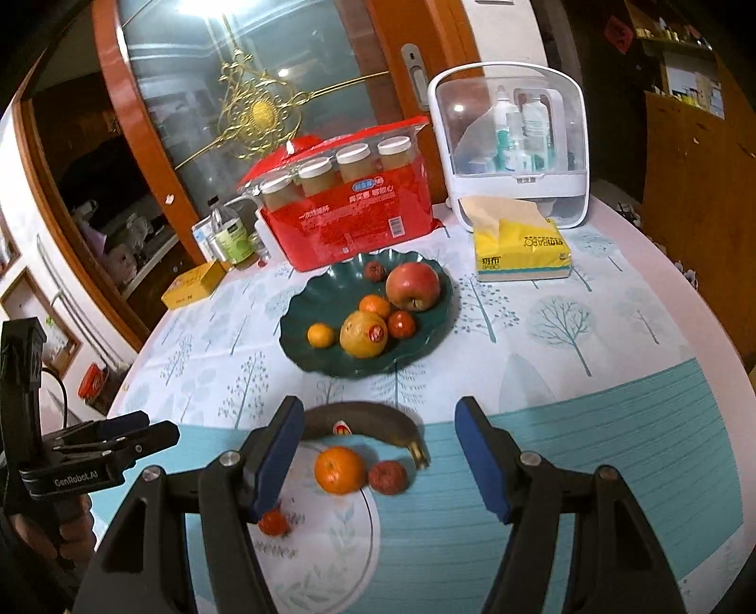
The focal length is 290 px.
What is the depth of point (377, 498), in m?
0.225
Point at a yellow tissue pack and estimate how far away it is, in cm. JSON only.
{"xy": [518, 243], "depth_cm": 33.4}
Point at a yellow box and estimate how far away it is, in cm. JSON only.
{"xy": [195, 284], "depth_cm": 59.7}
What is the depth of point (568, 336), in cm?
28.1
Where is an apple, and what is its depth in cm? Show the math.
Pixel: (413, 286)
Edge pixels: (385, 286), (440, 286)
Apparent span = 440 - 385 = 55 px
True span ≈ 6.6 cm
Depth = focal length · true span / apparent span = 290 · 6.6 / 55 = 34.8 cm
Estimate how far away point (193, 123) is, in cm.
48.3
